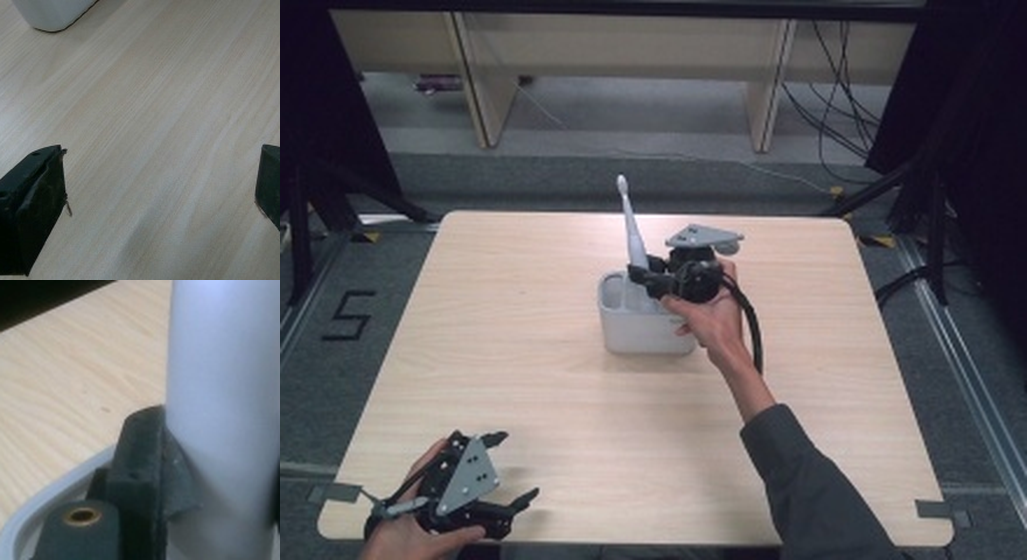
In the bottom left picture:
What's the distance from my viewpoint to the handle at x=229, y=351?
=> It's 8.3 cm away.
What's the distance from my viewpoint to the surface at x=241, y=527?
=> It's 9.1 cm away.
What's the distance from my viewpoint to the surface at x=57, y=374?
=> It's 39.6 cm away.
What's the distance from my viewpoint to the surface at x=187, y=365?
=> It's 8.7 cm away.
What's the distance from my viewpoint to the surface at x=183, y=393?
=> It's 8.9 cm away.
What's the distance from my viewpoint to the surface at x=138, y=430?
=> It's 9.3 cm away.
